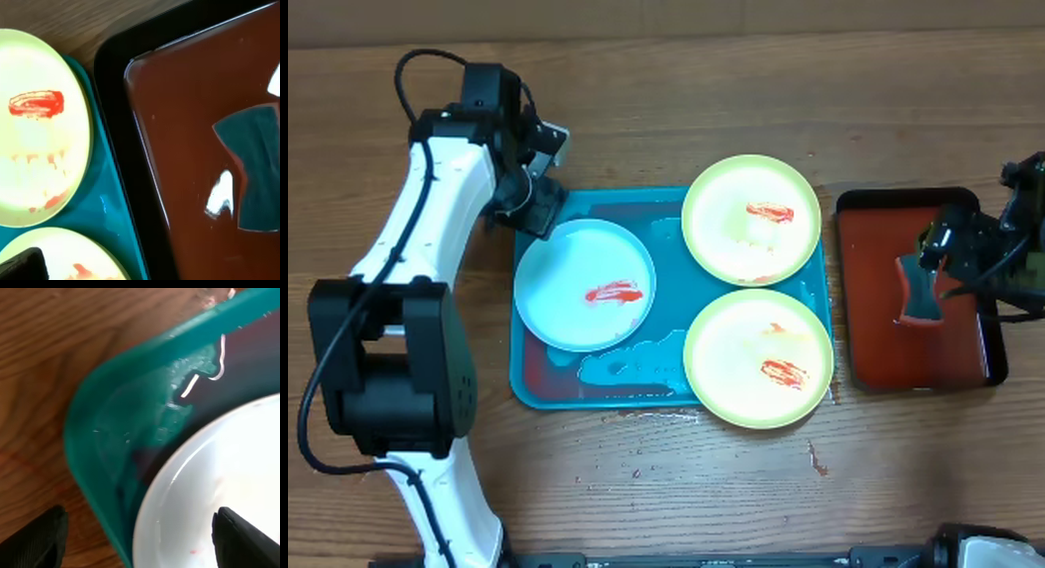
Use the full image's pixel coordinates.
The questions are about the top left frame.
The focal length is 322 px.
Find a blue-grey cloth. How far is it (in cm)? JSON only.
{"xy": [262, 170], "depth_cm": 23.3}
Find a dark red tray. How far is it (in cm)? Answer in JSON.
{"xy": [168, 101], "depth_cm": 28.0}
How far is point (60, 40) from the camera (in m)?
0.32
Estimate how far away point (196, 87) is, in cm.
27.3
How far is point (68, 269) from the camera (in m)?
0.30
